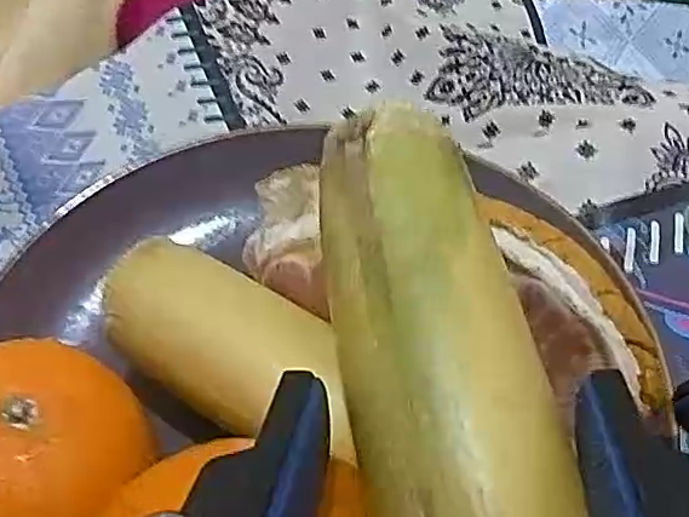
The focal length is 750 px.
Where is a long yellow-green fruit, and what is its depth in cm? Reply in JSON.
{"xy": [475, 490], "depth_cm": 10.4}
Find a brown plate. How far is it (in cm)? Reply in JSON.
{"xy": [193, 195], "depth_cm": 22.6}
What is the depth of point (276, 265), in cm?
19.6
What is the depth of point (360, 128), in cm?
14.5
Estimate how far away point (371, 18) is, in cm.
36.7
